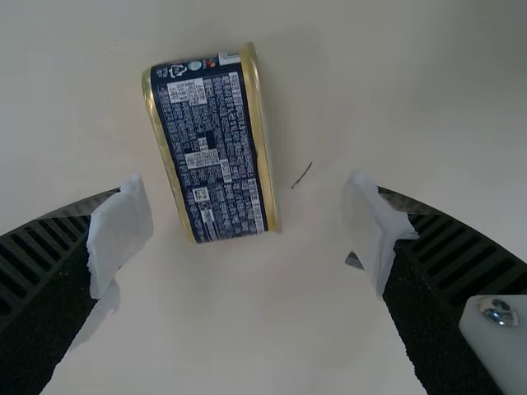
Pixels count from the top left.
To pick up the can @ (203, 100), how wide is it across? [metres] It measures about 0.050 metres.
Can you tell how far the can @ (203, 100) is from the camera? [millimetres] It's 142 millimetres away.
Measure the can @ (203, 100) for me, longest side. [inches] It's 3.6 inches long.
